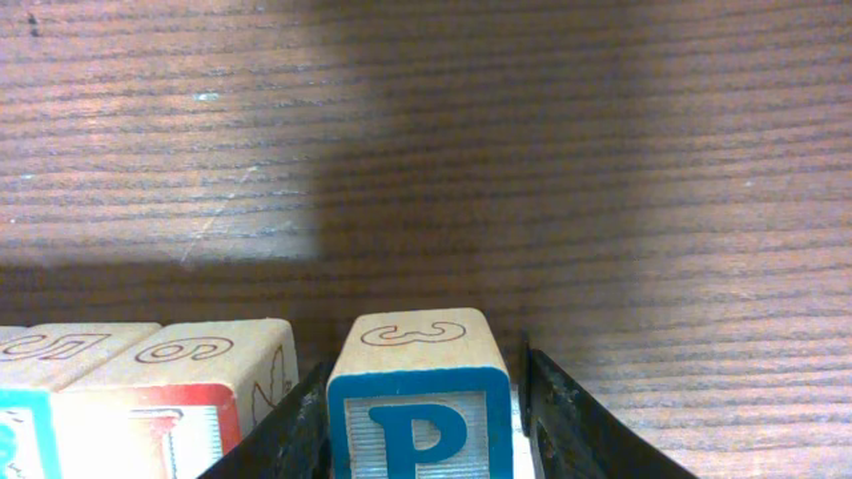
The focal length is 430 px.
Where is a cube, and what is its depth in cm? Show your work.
Position in the image: (418, 381)
Endpoints: (328, 395), (510, 392)
Apparent size = √((510 - 328)² + (395 - 392)²) = 182 px
Actual size ≈ 3.0 cm
Depth = focal length × actual size / apparent size = 430 × 3.0 / 182 = 7.1 cm
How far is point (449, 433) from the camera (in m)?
0.071
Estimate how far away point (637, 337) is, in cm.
9.8
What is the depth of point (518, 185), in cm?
9.3
